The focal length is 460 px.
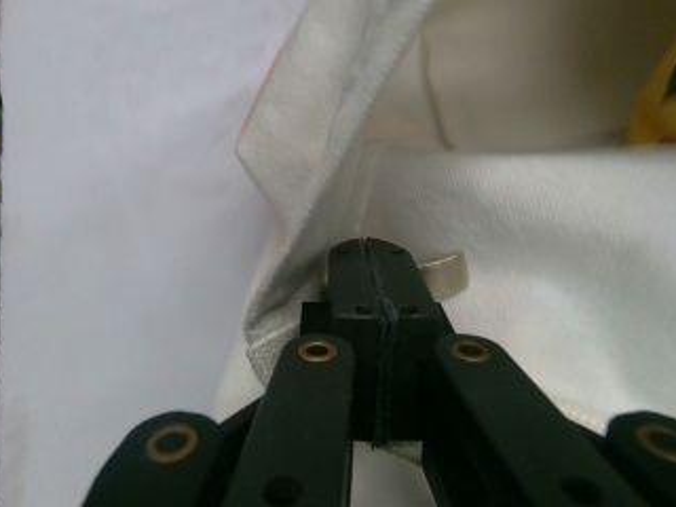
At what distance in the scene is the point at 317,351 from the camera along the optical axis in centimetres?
7.5

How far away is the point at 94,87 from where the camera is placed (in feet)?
0.646

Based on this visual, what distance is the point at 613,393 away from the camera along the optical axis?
0.353ft

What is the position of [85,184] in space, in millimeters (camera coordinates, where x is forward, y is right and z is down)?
(171, -97, -26)

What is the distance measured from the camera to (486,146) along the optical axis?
0.166 m

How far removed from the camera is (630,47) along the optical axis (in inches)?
6.87

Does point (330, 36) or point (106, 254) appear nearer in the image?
point (330, 36)

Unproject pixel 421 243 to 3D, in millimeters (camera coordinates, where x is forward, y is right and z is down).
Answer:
(126, 23, -3)

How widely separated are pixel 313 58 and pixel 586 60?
0.117 metres

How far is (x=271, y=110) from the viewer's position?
12.2 centimetres

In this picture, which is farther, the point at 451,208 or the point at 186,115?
the point at 186,115

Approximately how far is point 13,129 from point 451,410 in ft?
0.686

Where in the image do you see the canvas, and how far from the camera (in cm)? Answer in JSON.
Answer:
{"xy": [503, 254], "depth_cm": 12.1}

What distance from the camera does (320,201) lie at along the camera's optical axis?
0.105 m

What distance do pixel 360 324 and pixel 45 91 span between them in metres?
0.197

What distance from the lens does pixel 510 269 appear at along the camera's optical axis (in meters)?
0.121

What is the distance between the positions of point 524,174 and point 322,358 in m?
0.079

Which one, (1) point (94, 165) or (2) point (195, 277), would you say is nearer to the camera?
(2) point (195, 277)
